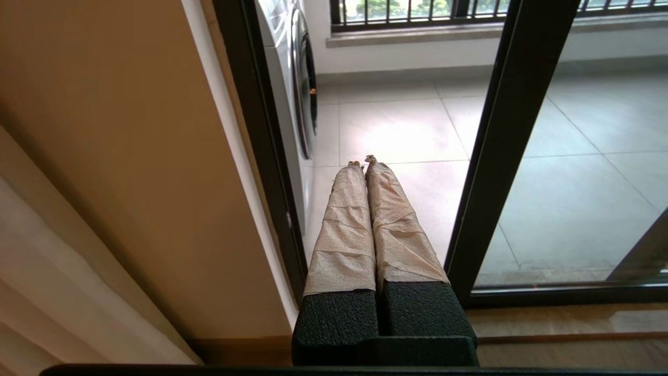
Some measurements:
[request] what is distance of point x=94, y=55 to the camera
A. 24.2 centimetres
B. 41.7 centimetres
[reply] B. 41.7 centimetres
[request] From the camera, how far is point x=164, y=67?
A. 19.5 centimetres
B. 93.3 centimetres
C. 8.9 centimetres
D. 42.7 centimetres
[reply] D. 42.7 centimetres
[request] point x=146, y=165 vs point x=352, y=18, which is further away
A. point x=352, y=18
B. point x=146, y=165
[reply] A. point x=352, y=18
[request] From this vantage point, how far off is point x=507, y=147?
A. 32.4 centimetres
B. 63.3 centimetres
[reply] B. 63.3 centimetres
